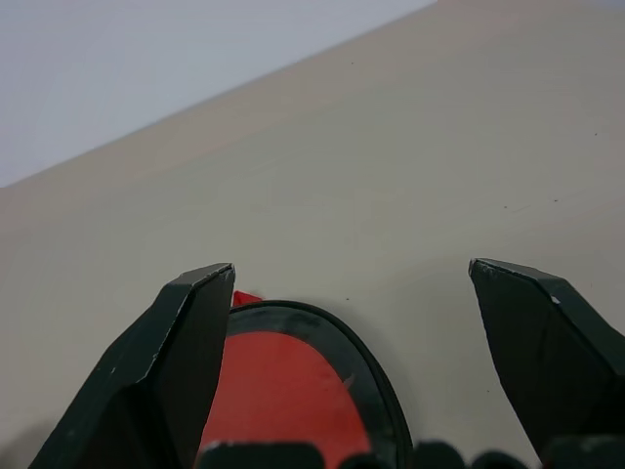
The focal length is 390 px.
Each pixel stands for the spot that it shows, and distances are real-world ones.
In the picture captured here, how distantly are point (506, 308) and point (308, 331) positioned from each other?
0.406ft

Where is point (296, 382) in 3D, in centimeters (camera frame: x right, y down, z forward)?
(-0.5, 7.0, 18.2)

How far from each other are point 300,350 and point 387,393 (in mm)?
49

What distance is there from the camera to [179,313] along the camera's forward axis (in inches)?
2.67

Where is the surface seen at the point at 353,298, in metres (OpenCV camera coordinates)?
(0.025, 0.036, 0.214)

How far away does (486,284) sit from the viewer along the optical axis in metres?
0.09

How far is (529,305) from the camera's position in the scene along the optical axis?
0.08 m

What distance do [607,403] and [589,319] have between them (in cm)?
1.3

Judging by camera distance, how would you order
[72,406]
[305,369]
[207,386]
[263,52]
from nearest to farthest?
1. [72,406]
2. [207,386]
3. [305,369]
4. [263,52]

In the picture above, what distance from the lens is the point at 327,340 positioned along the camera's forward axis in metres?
0.19

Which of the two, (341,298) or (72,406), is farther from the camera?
(341,298)

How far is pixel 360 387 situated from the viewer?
0.17 metres

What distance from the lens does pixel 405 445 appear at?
0.480 feet

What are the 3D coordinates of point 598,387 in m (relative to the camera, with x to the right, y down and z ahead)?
(0.045, 0.024, 0.059)

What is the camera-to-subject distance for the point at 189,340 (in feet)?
0.23

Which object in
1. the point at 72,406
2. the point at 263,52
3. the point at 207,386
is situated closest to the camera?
the point at 72,406

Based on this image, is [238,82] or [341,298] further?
[238,82]

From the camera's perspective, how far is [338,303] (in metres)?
0.22

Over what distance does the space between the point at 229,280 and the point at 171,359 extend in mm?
38

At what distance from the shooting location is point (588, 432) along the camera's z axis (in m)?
0.06

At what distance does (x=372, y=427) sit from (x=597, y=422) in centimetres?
10.7

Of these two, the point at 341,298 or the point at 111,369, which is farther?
the point at 341,298
